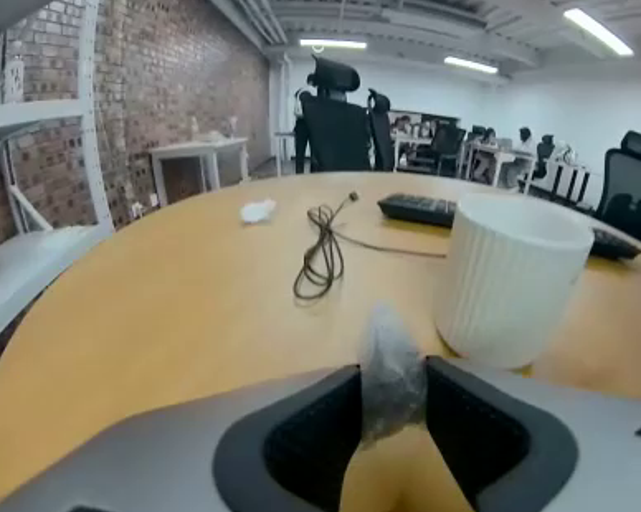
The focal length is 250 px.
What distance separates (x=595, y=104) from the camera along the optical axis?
1947 millimetres

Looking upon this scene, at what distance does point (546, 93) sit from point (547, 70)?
1.560ft

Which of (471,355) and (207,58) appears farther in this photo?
(207,58)

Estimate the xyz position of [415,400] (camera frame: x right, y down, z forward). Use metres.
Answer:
(0.038, 0.064, 0.095)

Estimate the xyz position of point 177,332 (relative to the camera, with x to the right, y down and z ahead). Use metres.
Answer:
(-0.121, 0.063, 0.203)

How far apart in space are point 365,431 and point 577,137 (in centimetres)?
506.3

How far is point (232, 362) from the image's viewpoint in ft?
0.577

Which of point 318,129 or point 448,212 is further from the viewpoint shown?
point 318,129

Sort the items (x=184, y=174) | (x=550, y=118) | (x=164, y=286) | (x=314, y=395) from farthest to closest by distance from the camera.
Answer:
1. (x=550, y=118)
2. (x=184, y=174)
3. (x=164, y=286)
4. (x=314, y=395)

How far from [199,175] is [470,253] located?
292.2 cm

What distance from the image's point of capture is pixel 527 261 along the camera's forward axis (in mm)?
99

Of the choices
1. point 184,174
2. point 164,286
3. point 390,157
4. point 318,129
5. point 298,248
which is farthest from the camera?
point 184,174

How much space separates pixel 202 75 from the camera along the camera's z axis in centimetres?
229.3

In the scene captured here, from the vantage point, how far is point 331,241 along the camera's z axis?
1.083 feet

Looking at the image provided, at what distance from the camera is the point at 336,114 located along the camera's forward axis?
3.821 feet

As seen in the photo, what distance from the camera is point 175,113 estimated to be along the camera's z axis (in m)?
2.033

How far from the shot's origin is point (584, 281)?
0.203m

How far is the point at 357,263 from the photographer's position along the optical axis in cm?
28.3

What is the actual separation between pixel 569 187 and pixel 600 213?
116.19 inches

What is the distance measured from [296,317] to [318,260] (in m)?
0.096

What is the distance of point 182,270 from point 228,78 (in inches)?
142.72

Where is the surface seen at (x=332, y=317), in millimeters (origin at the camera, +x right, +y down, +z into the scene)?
(9, 52, 209)

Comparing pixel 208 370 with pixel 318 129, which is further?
pixel 318 129
